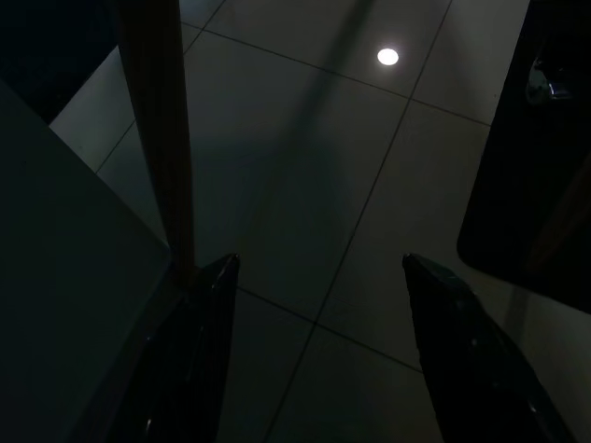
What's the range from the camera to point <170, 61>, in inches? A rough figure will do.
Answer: About 14 in.
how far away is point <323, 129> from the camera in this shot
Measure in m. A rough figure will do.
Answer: About 0.92 m.
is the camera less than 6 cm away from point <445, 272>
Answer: No.
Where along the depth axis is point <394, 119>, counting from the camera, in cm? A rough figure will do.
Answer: About 92 cm.
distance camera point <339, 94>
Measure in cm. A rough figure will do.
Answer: About 96 cm.
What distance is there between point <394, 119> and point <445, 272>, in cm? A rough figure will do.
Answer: About 88 cm.
